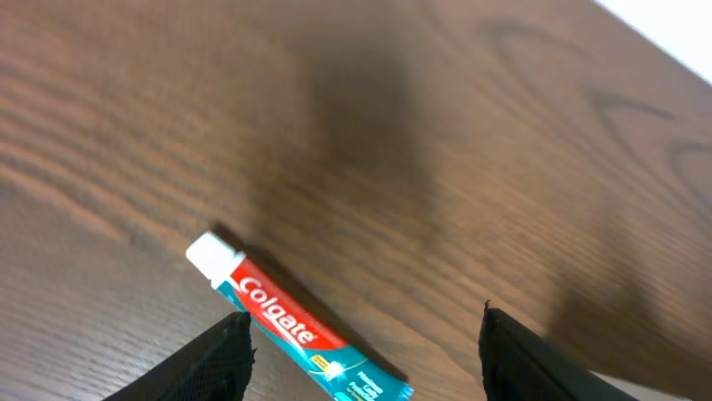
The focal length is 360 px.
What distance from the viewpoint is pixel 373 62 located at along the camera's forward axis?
9.74 inches

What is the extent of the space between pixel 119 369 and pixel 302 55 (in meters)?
0.20

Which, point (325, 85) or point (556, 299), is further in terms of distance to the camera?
point (556, 299)

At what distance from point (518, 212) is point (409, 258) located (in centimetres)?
9.5

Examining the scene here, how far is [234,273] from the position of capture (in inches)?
7.00

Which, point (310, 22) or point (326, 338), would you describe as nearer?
point (326, 338)

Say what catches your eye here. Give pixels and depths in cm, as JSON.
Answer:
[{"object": "toothpaste tube", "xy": [296, 323], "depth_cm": 18.4}]

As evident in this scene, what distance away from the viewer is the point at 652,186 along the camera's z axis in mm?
310

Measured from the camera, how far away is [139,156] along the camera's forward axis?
0.632 feet

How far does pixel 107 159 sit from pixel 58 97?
4.1 centimetres

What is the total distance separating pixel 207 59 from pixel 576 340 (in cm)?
31.1

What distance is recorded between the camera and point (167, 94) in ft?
0.67

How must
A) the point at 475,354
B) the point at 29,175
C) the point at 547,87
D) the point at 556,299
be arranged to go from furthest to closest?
the point at 547,87 → the point at 556,299 → the point at 475,354 → the point at 29,175

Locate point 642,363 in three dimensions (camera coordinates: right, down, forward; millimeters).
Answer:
(216, 124, 272)

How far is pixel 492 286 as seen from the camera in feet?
0.80

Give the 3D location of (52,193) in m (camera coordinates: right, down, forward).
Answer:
(-0.152, -0.004, 0.178)

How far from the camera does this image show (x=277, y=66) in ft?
0.74

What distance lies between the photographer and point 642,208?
11.87 inches
